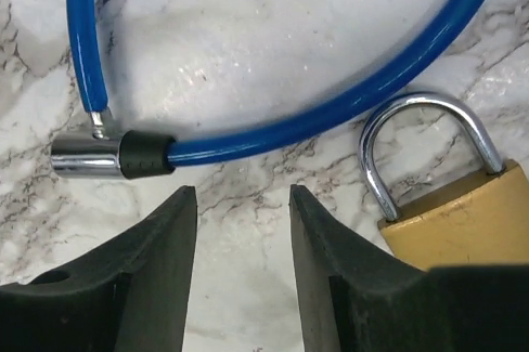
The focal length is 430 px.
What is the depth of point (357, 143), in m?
0.202
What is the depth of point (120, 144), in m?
0.204
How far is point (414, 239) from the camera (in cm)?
18.9
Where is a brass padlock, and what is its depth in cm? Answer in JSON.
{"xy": [487, 218], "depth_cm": 17.9}
